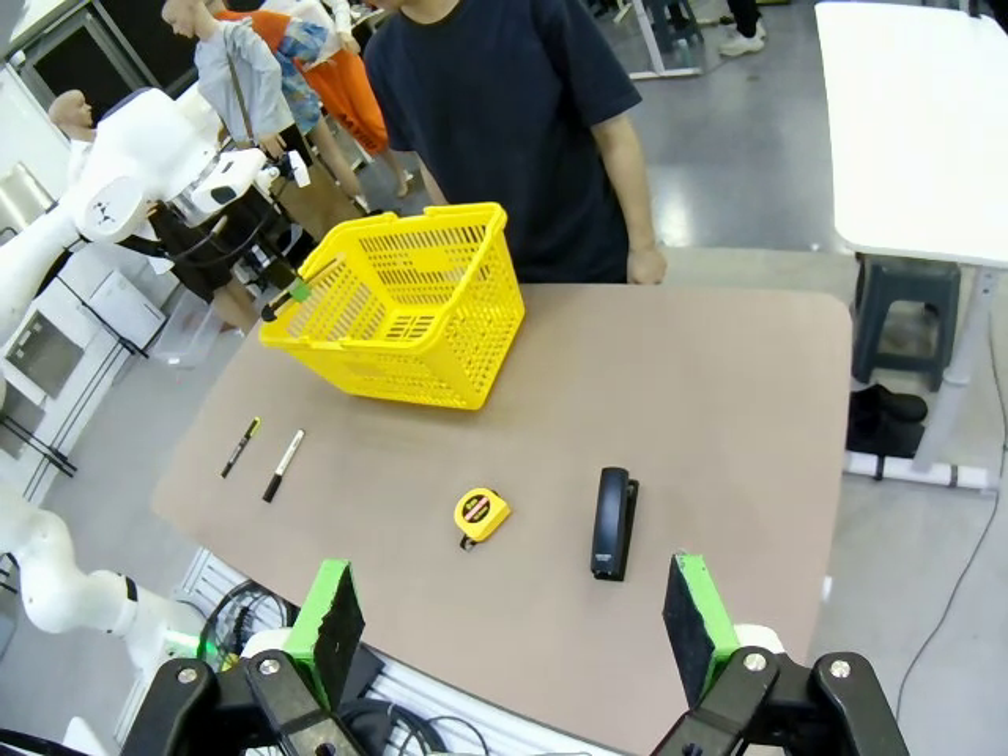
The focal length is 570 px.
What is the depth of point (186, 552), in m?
2.21
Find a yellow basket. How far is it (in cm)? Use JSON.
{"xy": [411, 315], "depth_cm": 98.7}
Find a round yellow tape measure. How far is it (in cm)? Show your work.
Pixel: (481, 511)
Edge pixels: (462, 530), (497, 495)
Apparent size = √((497 − 462)² + (530 − 495)²) = 49 px
Real size ≈ 5.9 cm
Distance from the camera = focal length × real size ÷ apparent size = 570 × 5.9 ÷ 49 = 68.6 cm
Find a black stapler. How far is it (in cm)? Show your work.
Pixel: (618, 492)
Edge pixels: (606, 578), (621, 469)
Apparent size = √((621 − 606)² + (578 − 469)²) = 110 px
Real size ≈ 11.6 cm
Distance from the camera = focal length × real size ÷ apparent size = 570 × 11.6 ÷ 110 = 60.1 cm
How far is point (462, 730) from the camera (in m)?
0.68
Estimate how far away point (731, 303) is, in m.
0.73
